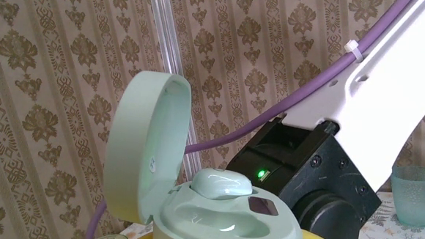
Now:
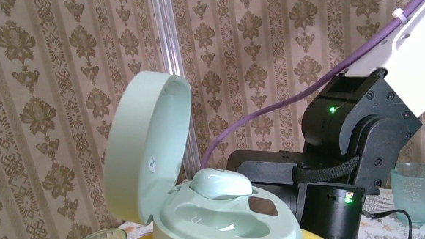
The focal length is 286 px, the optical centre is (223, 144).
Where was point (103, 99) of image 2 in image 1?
[104, 105]
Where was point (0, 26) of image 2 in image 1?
[3, 36]
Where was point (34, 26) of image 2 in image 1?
[36, 34]
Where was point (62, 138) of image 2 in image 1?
[64, 144]
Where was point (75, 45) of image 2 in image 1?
[77, 53]
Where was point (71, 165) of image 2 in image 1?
[73, 171]
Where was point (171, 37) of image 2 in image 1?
[171, 43]
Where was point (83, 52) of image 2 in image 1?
[84, 59]
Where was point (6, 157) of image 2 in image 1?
[9, 164]
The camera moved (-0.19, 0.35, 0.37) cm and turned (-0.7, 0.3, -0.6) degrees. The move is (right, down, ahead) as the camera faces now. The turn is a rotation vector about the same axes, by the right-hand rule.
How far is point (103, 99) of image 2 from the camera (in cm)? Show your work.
Same point in image 1: (104, 105)
Lens distortion: small
Corrected for the turn = (104, 105) rotated by (0.7, -0.3, 0.6) degrees = (102, 100)
Shift in x = 102 - 103 = -1 px, too small to triangulate
Depth by eye ≈ 67.7 cm
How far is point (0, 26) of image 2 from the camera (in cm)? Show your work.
Same point in image 1: (3, 36)
Lens distortion: small
Corrected for the turn = (3, 36) rotated by (0.7, -0.3, 0.6) degrees = (1, 29)
Shift in y = 29 - 26 = 3 px, too small to triangulate
Depth by eye ≈ 49.1 cm
